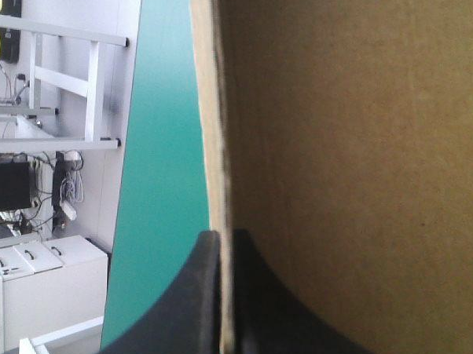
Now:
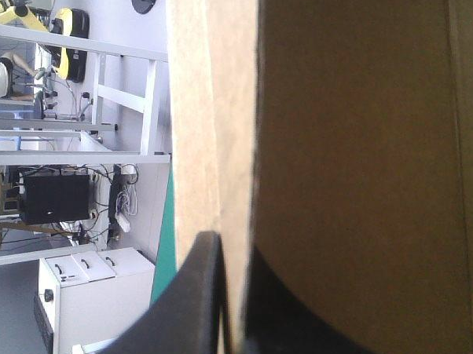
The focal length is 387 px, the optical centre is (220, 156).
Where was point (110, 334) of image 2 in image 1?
[59, 325]
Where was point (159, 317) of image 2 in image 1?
on the gripper
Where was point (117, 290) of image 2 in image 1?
[65, 280]
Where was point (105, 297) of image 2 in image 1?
[53, 287]
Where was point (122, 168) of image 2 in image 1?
[65, 154]
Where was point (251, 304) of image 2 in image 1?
on the gripper
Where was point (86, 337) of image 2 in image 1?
[33, 330]
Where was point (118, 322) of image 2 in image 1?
[67, 312]
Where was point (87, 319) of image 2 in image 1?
[34, 312]
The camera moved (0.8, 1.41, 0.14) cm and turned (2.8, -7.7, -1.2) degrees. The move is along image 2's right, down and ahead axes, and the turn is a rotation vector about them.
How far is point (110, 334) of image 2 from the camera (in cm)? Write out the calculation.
Same point in image 1: (59, 325)
Lens distortion: small
Corrected for the turn = (59, 325) rotated by (-2.8, 7.7, 1.2) degrees = (111, 337)
Disparity in y = 337 − 334 = 3 px, too small to triangulate
Depth ≈ 193.9 cm
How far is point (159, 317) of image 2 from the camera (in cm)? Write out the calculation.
Same point in image 1: it moves with the camera, so can't triangulate
Depth ≈ 7.3 cm
